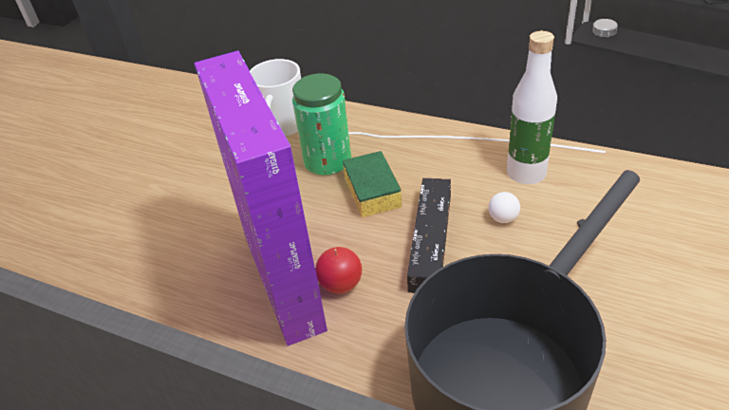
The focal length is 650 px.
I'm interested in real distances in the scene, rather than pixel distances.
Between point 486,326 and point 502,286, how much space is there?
6.4 centimetres

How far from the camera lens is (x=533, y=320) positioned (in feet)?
2.575

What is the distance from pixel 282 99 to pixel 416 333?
50.9 cm

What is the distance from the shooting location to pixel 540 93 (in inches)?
34.92

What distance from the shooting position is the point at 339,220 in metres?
0.965

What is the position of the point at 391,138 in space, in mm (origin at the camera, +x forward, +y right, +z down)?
(1100, 46, -113)

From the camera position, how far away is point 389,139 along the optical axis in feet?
3.610

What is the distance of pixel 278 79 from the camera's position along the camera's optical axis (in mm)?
1151

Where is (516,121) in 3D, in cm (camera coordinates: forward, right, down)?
(92.7, 21.6, -11.9)

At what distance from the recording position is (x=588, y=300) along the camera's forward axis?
681mm

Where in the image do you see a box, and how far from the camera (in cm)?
(429,232), 88.4 cm

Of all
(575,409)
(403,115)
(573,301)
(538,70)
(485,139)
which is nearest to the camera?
(575,409)

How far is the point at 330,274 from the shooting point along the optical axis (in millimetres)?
827

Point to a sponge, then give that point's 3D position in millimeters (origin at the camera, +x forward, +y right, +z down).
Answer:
(372, 183), at (962, 12, -32)

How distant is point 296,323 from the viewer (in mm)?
786

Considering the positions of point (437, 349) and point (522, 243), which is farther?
point (522, 243)

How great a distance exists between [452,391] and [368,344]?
119 mm

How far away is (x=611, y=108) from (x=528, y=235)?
54.50 inches

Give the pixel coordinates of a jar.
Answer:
[322, 123]

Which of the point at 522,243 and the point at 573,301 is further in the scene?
the point at 522,243
